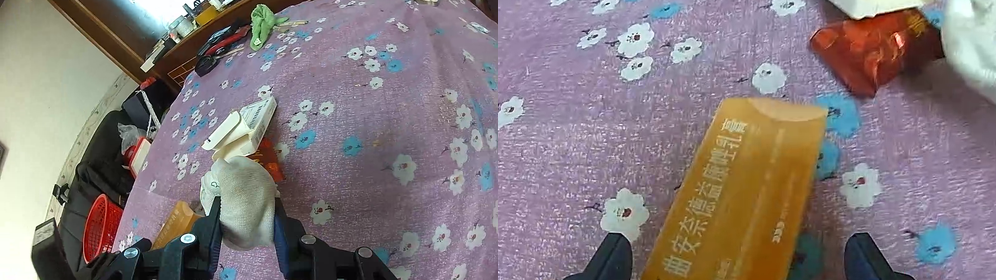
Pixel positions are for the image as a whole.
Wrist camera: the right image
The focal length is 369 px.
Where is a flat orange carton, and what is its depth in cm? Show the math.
Pixel: (735, 229)
Edge pixels: (670, 207), (794, 248)
Apparent size = sqrt((794 - 670)^2 + (248 - 207)^2) = 131 px
Actual size: about 4.6 cm
Depth = focal length * actual size / apparent size = 369 * 4.6 / 131 = 13.0 cm
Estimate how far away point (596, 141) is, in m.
0.18
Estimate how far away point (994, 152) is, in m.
0.15
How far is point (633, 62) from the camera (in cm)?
21.0
